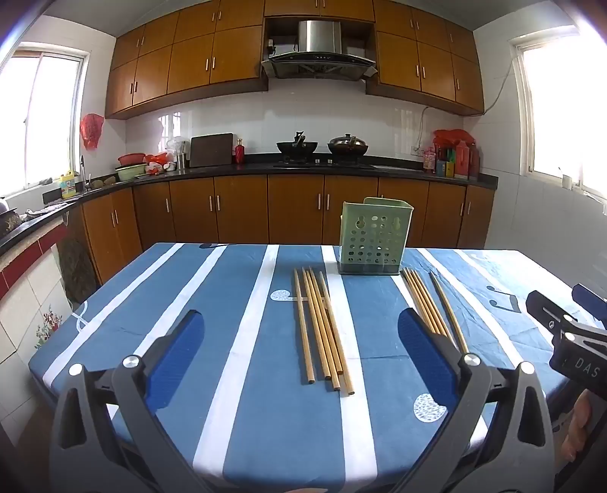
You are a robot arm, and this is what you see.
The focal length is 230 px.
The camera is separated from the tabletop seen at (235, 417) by 18 cm.
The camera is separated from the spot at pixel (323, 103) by 181 cm.
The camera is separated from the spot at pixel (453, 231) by 165 cm.
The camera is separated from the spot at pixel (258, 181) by 151 cm.
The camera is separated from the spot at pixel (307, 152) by 165 cm.
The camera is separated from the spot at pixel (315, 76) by 164 cm.
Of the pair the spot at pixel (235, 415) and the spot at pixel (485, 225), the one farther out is the spot at pixel (485, 225).
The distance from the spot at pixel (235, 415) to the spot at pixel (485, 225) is 227 cm.
